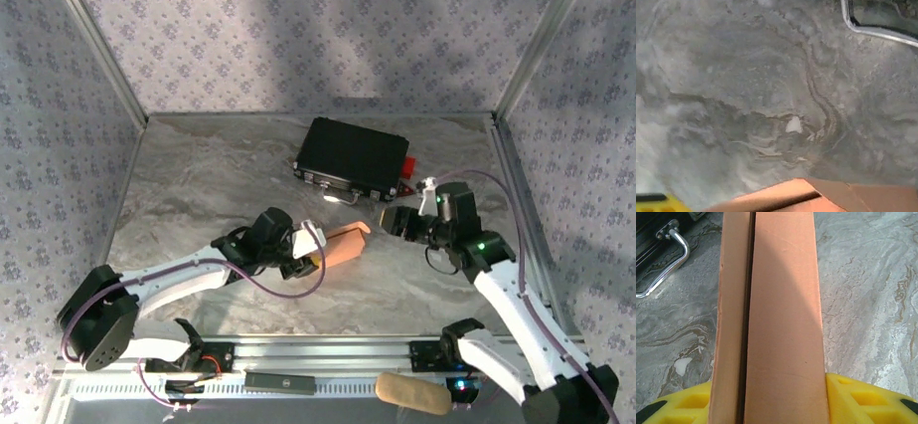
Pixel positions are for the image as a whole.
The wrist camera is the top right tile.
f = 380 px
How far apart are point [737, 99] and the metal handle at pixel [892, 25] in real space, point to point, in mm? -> It comes to 202 mm.
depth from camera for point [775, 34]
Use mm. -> It's roughly 442 mm from the lens.
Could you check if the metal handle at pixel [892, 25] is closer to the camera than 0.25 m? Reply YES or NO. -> NO
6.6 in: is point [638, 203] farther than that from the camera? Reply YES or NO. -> YES
